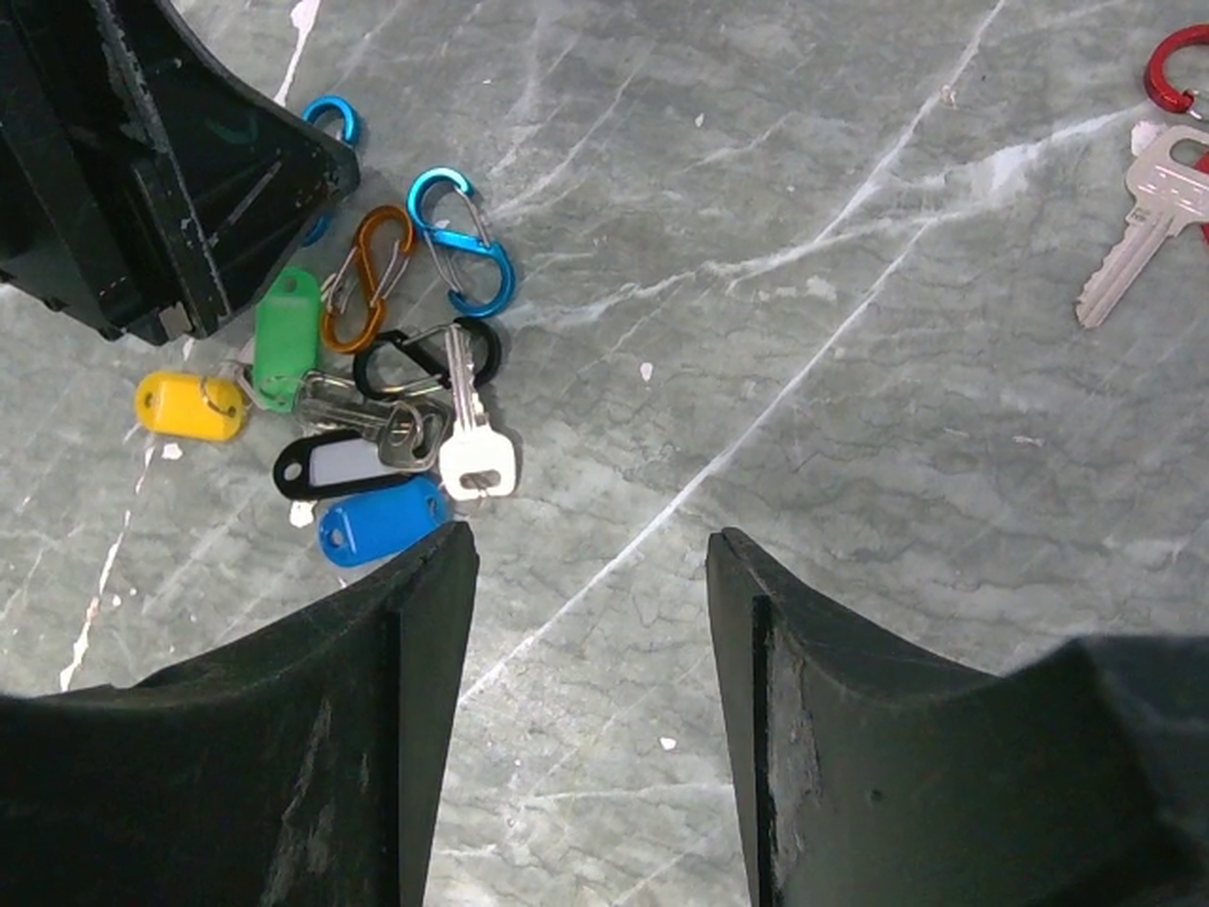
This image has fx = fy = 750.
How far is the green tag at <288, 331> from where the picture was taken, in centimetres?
24.8 centimeters, roughly.
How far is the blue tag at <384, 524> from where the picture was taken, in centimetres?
23.5 centimeters, roughly.
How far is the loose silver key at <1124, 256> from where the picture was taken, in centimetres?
18.5 centimeters, roughly.
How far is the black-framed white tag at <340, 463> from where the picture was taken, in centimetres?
23.5 centimeters, roughly.
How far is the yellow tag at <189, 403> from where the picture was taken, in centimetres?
26.1 centimeters, roughly.
